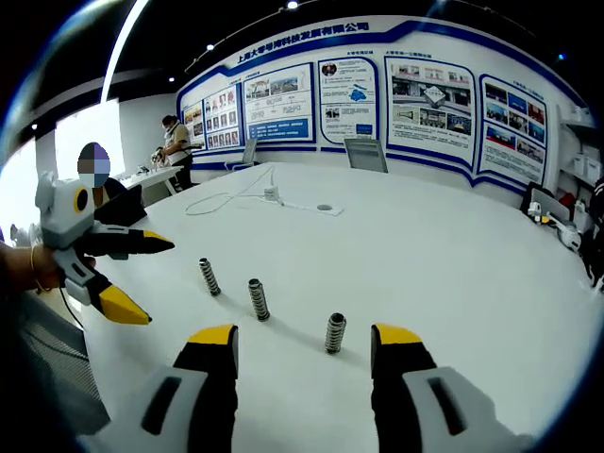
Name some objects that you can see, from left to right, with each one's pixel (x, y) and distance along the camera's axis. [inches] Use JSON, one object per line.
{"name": "white desk", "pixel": [153, 177], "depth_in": 63.2}
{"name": "blue white wall poster", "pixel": [193, 120], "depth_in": 123.5}
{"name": "metal spring", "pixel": [205, 266], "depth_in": 8.9}
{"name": "blue white wall poster", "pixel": [222, 120], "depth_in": 109.3}
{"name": "grey office chair", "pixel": [247, 159], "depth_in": 100.3}
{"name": "metal spring", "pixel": [255, 287], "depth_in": 7.6}
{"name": "white charger adapter", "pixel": [271, 192], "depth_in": 21.8}
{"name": "blue white wall poster", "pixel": [278, 106], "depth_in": 86.4}
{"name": "metal spring", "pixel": [336, 324], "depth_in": 5.9}
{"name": "blue white wall poster", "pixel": [347, 85], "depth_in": 65.7}
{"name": "grey office chair", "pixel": [367, 154], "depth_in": 55.9}

